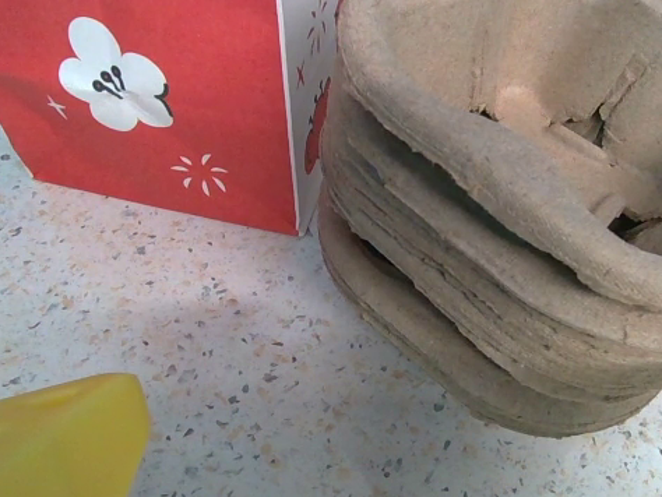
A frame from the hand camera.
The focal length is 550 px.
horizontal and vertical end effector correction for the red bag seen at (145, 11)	7 cm left and 5 cm up
